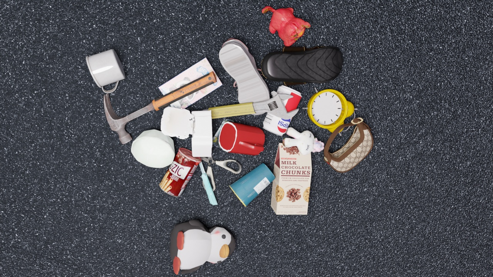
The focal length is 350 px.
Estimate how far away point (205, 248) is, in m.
0.964
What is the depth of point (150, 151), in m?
0.933
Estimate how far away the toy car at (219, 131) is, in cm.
101.0
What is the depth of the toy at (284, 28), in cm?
94.8
